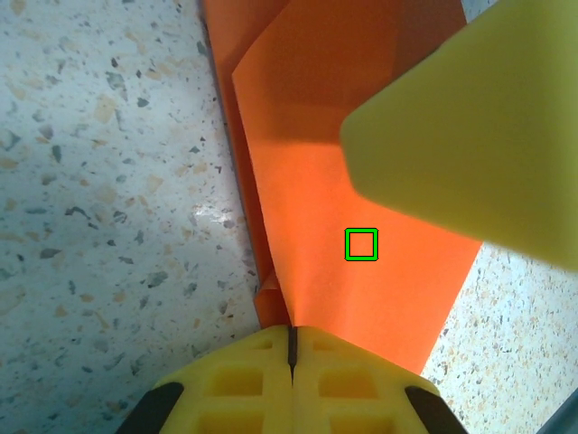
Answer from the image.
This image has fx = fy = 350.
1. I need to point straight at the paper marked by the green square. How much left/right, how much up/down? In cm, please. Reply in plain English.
2.0 cm to the right and 1.8 cm up in the tool frame.
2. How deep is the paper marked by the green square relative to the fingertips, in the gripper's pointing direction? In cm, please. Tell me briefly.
Around 2.2 cm forward.
